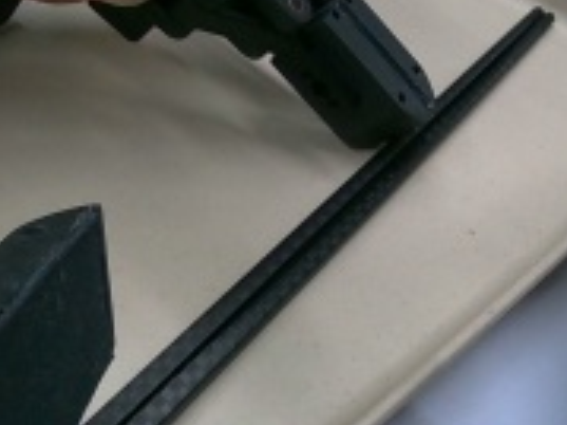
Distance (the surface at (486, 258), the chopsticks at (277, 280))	52 millimetres
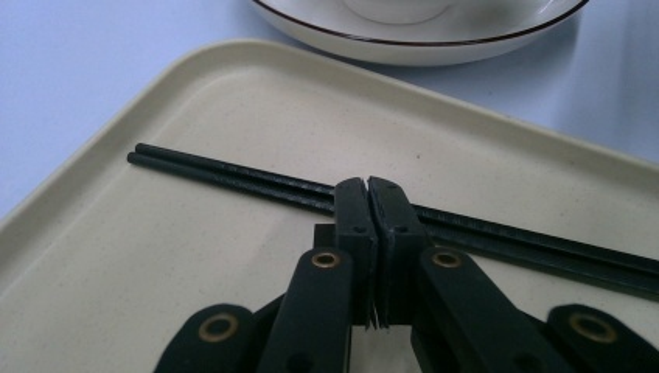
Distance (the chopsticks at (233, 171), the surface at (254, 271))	37 millimetres
